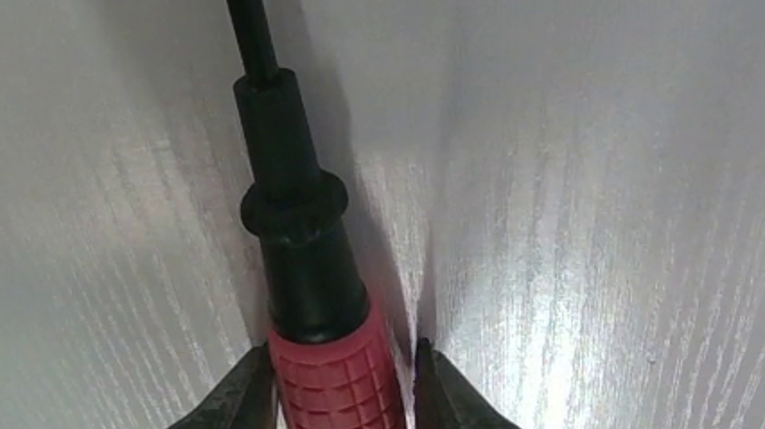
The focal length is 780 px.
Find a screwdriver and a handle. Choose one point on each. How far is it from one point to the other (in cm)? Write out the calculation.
Screwdriver: at (329, 340), depth ≈ 12.5 cm
Handle: at (340, 390), depth ≈ 13.0 cm
Offset across the image ≈ 0.9 cm
Depth offset = 13.0 − 12.5 = 0.5 cm
Distance = √(offset across the image² + depth offset²) = √(0.9² + 0.5²) = 1.0 cm
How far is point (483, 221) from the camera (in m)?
0.13
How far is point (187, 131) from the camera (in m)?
0.12
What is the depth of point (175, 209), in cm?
12.8
